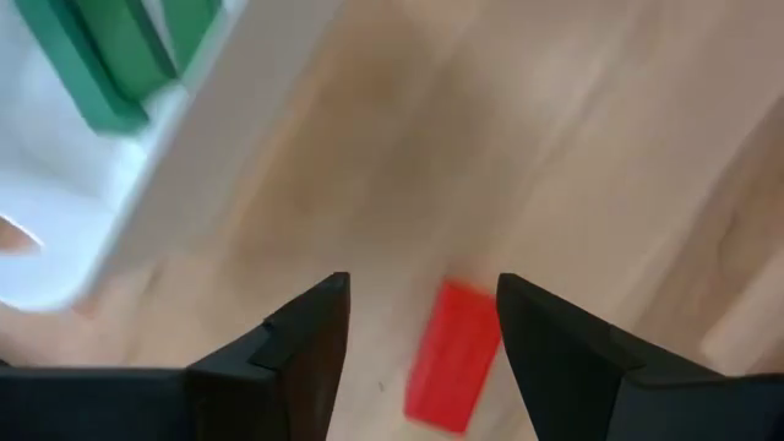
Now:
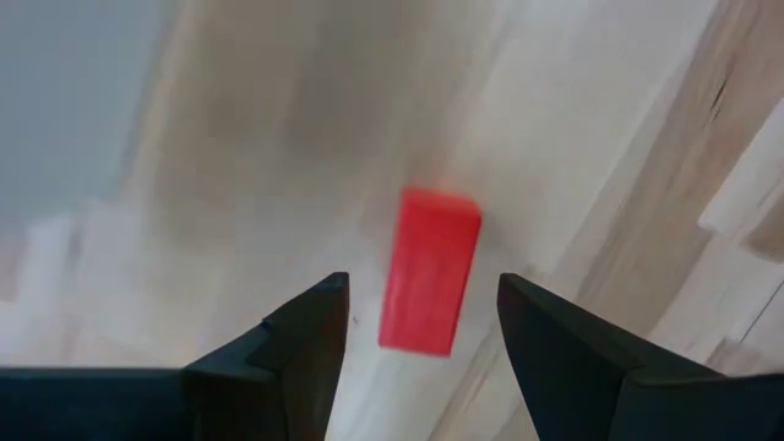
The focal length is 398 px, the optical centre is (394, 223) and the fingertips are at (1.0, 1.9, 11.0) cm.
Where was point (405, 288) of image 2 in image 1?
[433, 366]
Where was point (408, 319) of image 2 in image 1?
[433, 394]
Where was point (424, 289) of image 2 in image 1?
[454, 372]
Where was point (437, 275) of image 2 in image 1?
[468, 361]
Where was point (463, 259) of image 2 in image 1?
[488, 348]
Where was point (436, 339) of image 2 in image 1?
[455, 417]
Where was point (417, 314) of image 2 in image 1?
[441, 391]
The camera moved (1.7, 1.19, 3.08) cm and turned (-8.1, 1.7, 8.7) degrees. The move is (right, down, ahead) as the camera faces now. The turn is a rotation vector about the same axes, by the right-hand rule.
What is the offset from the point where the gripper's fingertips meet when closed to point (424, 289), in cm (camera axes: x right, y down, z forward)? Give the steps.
Same point in image 1: (454, 372)
Lens distortion: small
Without the rotation = (454, 372) rotated by (8.1, -1.7, -8.7) degrees = (457, 301)
Shift in x = 457 - 424 = 33 px
Pixels from centre = 457 - 394 = 63 px
Depth = (focal length * move right - pixels from centre * move ahead) / shift = (398 * 1.7 - 63 * 3.08) / 33 = (676.6 - 194.04) / 33 = 482.56 / 33 = 14.6 cm
Right of the camera = (x - centre x) * depth / focal length = (424 - 394) * 14.6 / 398 = 1.1 cm
Down from the camera = (y - centre y) * depth / focal length = (289 - 223) * 14.6 / 398 = 2.4 cm
Offset = (right, down, depth) - fingertips = (1.1, 2.4, 14.6) - (1.0, 1.9, 11.0) = (0.1, 0.5, 3.6) cm
Between the fingers? no
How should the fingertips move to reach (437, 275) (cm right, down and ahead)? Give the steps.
Same point in image 1: (468, 361)
Lens distortion: small
Without the rotation = (468, 361) rotated by (8.1, -1.7, -8.7) degrees = (468, 289)
Shift in x = 468 - 437 = 31 px
Pixels from centre = 468 - 394 = 74 px
Depth = (focal length * move right - pixels from centre * move ahead) / shift = (398 * 1.7 - 74 * 3.08) / 31 = (676.6 - 227.92) / 31 = 448.68 / 31 = 14.5 cm
Right of the camera = (x - centre x) * depth / focal length = (437 - 394) * 14.5 / 398 = 1.6 cm
Down from the camera = (y - centre y) * depth / focal length = (275 - 223) * 14.5 / 398 = 1.9 cm
Offset = (right, down, depth) - fingertips = (1.6, 1.9, 14.5) - (1.0, 1.9, 11.0) = (0.6, 0.0, 3.5) cm
Between the fingers? no
